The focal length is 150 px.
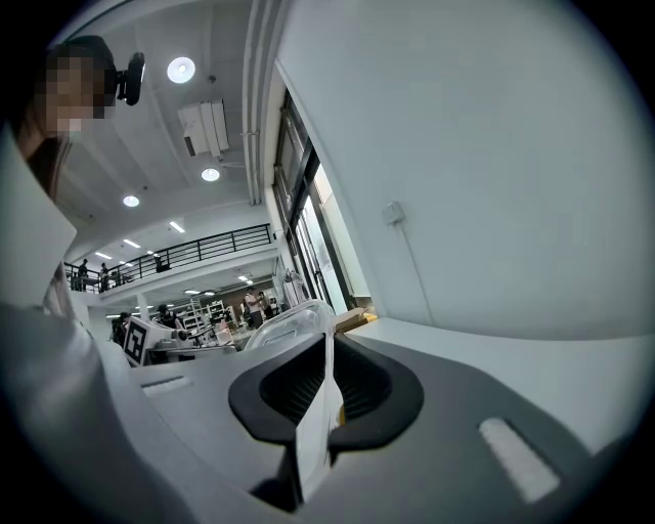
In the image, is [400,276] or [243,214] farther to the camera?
[243,214]

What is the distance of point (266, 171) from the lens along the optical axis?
4.211 metres

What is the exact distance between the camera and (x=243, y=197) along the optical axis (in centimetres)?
503.6

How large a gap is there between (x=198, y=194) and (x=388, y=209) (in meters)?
6.725

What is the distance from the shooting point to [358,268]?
5.637 feet

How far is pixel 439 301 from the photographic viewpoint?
530 millimetres

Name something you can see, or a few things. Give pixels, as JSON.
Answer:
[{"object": "container", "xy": [291, 321]}]

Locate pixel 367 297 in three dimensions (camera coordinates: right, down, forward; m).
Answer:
(0.465, 0.448, 1.698)

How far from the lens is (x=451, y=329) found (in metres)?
0.484

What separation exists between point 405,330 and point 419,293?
0.176 metres

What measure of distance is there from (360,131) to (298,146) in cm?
214.4

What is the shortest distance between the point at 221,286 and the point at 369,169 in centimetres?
581.7

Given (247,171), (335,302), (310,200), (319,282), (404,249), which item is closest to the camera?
(404,249)

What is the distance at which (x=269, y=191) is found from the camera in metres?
4.793

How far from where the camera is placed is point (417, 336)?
0.517 m

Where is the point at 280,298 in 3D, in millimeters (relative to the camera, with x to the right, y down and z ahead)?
(-1193, 1029, 3779)

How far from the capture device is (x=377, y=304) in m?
0.900

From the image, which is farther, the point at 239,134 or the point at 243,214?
the point at 243,214
